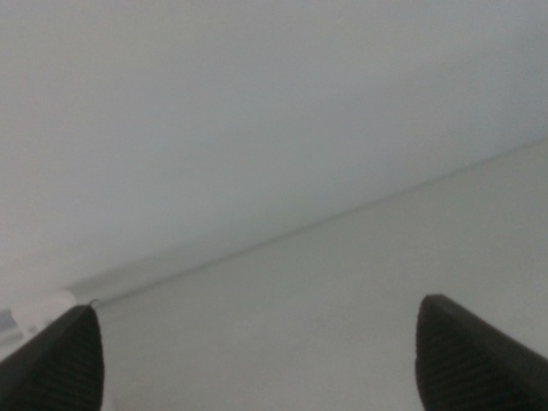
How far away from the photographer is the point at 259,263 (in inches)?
26.17

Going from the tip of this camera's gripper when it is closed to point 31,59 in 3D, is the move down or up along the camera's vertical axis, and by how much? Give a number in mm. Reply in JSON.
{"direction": "up", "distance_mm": 161}

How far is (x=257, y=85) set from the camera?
55.4 centimetres

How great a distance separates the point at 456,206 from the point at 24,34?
54.2 cm

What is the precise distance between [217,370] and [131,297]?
0.165 meters

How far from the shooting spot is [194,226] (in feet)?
2.062

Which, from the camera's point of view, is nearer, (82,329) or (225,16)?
(82,329)

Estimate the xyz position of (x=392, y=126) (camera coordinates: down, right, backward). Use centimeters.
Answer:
(-10.0, 14.9, -66.4)

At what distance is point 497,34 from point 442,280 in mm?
305

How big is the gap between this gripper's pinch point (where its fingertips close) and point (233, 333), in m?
0.483

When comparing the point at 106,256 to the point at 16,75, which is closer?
the point at 16,75

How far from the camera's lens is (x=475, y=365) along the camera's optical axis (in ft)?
0.312

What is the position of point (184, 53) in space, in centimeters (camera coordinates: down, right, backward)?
(-14.9, -8.8, -50.3)

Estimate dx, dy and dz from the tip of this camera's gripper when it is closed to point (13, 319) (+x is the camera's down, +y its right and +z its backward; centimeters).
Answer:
(7.3, -23.5, -34.2)

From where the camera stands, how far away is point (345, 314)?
0.586 metres

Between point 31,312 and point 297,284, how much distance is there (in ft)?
0.983

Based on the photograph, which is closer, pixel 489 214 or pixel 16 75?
pixel 16 75

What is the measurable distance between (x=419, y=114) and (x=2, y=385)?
649 millimetres

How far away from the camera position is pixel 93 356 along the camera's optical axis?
0.108 metres

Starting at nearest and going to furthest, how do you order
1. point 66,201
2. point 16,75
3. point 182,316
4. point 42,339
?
point 42,339, point 16,75, point 66,201, point 182,316

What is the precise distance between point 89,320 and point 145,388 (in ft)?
1.589

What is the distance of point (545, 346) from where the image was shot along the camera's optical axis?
1.728 feet

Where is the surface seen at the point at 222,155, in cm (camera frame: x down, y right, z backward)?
(-5.7, -5.9, -58.6)

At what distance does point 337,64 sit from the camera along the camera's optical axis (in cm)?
57.9

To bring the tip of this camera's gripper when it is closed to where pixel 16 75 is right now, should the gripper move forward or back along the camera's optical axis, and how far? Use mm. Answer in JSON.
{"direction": "forward", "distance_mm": 333}

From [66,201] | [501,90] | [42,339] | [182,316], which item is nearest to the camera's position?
[42,339]

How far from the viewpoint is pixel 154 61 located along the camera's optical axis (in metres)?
0.495
